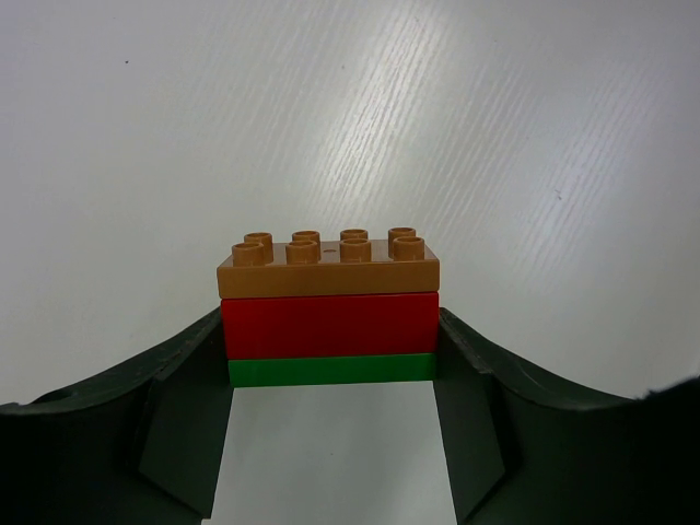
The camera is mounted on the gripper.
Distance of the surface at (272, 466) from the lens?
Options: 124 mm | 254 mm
254 mm

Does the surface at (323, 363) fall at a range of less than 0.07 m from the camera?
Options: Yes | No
No

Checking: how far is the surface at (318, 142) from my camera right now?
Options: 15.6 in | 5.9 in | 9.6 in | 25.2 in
9.6 in

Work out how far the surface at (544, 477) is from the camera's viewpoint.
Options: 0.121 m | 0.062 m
0.062 m

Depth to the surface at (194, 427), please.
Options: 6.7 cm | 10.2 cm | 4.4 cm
10.2 cm

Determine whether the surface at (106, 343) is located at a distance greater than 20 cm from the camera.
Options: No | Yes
Yes

